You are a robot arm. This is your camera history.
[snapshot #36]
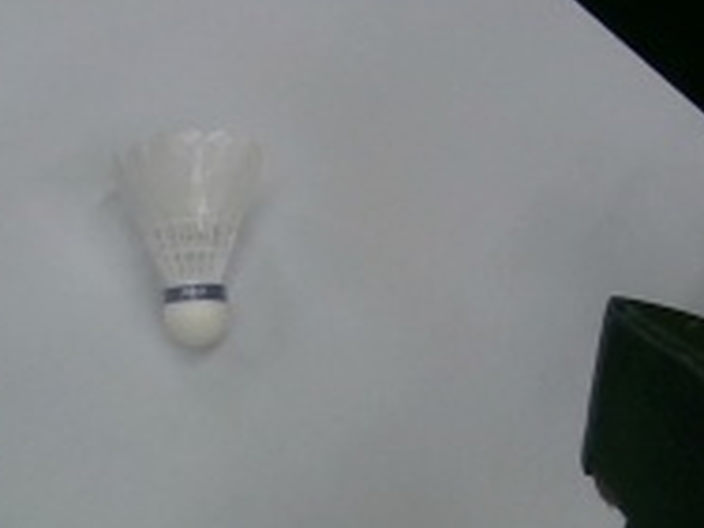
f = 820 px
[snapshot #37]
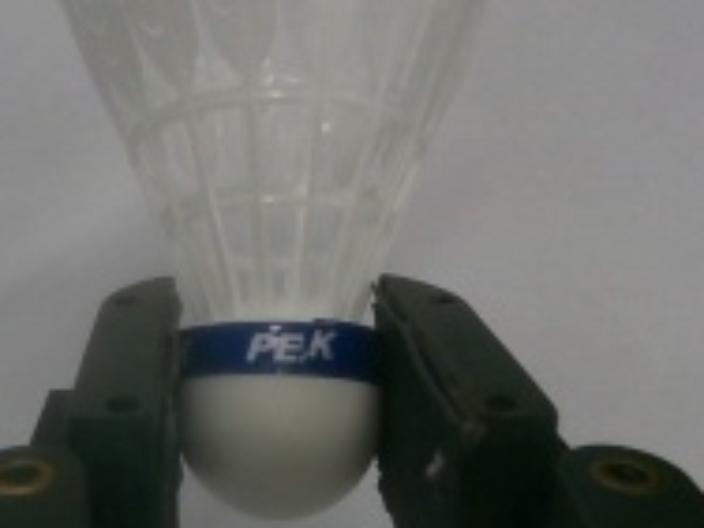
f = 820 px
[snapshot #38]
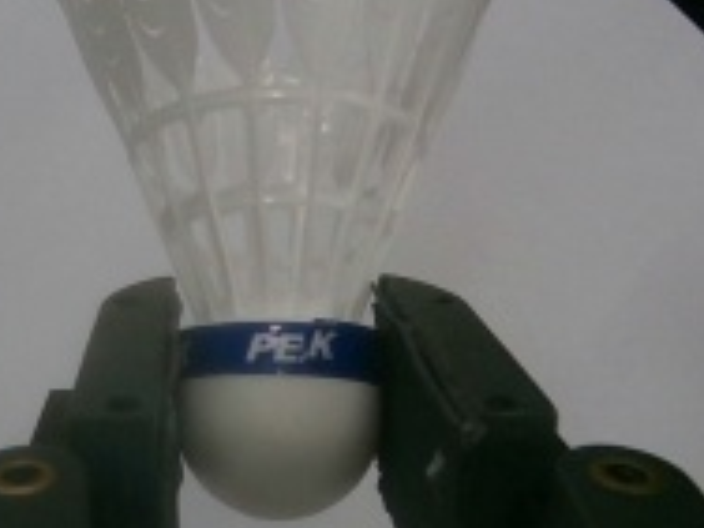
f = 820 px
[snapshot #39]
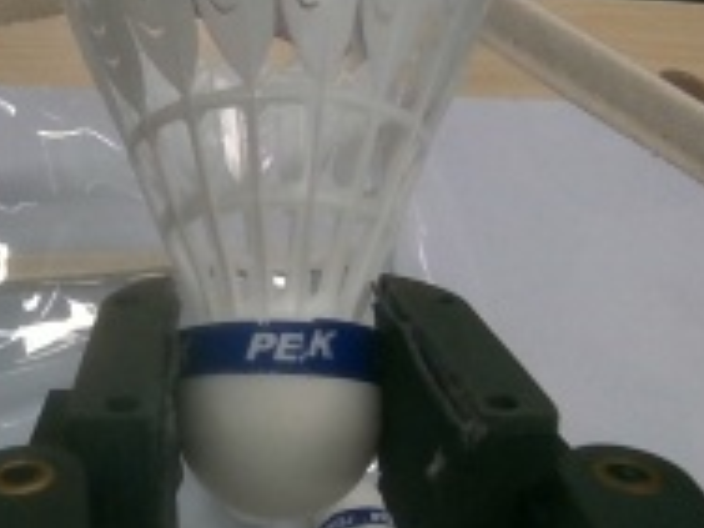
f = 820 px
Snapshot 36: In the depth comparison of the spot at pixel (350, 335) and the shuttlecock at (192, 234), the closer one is the shuttlecock at (192, 234).
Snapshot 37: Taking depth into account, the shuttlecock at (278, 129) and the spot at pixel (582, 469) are 4.3 centimetres apart.
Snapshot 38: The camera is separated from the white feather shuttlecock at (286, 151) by 8.9 centimetres.
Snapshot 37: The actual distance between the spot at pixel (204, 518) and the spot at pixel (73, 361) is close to 4.1 centimetres.
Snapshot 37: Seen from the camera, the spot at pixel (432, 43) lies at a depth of 9.0 centimetres.
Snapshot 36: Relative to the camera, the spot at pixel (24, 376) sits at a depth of 28.9 centimetres.
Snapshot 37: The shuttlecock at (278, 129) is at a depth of 8.5 centimetres.
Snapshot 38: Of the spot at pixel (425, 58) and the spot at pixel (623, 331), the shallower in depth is the spot at pixel (425, 58).
